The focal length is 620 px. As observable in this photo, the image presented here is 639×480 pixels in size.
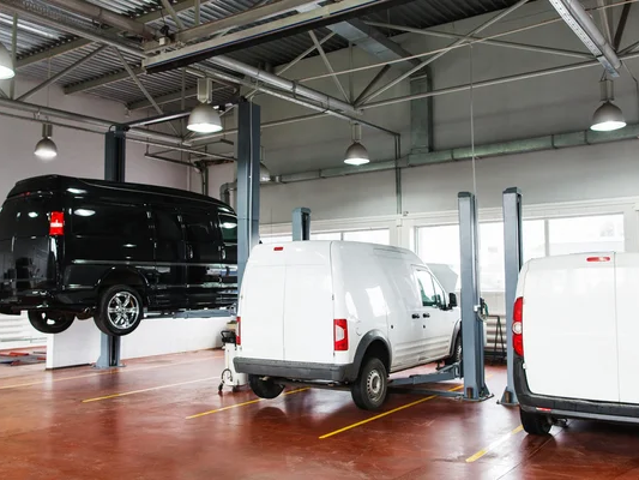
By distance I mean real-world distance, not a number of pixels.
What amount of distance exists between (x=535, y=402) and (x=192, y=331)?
1046 cm

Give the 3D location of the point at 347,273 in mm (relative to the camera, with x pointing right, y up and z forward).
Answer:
(314, -375, 7053)

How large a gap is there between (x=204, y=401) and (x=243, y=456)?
2914mm

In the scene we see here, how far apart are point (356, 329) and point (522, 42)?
851 centimetres

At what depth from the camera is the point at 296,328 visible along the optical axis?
23.3 feet

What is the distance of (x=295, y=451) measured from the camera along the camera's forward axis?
19.3 ft

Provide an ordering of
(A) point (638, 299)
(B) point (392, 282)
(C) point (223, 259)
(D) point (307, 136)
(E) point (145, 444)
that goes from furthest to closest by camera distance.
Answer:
(D) point (307, 136) > (C) point (223, 259) > (B) point (392, 282) > (E) point (145, 444) > (A) point (638, 299)

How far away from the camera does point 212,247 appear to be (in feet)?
32.9

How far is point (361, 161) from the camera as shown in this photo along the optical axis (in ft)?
41.9

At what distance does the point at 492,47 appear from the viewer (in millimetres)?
13390

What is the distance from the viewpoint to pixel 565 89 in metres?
12.5

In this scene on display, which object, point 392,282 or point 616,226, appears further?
point 616,226

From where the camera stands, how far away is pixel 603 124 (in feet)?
32.2

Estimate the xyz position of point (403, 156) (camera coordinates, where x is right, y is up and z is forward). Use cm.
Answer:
(200, 199, 1478)

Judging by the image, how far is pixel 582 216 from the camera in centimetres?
1244

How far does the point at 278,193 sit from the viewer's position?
17204 millimetres

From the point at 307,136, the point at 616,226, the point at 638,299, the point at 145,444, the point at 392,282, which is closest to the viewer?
the point at 638,299

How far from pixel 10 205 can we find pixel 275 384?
4.26 meters

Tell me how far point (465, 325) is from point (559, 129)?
20.4 ft

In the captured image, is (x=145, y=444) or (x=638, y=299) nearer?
(x=638, y=299)

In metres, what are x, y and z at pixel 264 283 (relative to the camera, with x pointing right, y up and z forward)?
(-0.65, -0.52, 7.39)

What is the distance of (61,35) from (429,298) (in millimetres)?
9753

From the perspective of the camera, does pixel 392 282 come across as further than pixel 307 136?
No
